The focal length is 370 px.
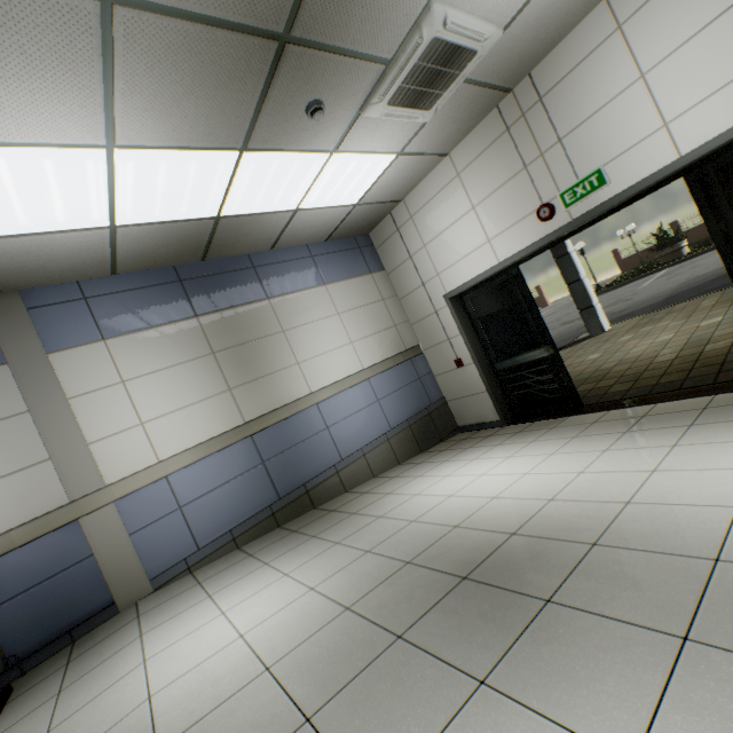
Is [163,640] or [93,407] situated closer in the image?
[163,640]

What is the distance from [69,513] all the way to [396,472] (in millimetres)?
3650

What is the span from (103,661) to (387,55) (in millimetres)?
5009

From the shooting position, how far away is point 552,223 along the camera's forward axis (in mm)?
4320

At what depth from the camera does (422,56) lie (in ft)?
9.78

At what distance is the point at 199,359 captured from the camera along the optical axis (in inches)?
176

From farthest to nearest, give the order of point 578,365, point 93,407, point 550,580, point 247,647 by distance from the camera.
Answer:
point 578,365, point 93,407, point 247,647, point 550,580

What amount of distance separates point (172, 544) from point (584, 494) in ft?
12.8

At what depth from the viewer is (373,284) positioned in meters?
6.34

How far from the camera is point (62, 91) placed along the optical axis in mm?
2102

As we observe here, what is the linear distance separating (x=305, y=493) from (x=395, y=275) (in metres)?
3.88

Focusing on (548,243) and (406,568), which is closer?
(406,568)

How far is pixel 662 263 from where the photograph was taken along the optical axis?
2017cm

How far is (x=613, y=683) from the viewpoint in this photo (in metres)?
1.19

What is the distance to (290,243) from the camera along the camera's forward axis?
17.9 feet

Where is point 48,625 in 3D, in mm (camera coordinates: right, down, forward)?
(-2786, 2274, 3213)

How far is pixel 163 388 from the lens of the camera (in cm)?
417

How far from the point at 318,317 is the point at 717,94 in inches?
184

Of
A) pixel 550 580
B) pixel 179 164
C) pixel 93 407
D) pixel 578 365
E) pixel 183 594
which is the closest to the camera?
pixel 550 580

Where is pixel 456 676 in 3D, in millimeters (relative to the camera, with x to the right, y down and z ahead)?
(349, 1202, 1422)

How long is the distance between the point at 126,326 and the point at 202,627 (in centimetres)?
317

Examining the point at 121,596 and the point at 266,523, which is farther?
the point at 266,523

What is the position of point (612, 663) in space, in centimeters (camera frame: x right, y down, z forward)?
(84, 102, 125)
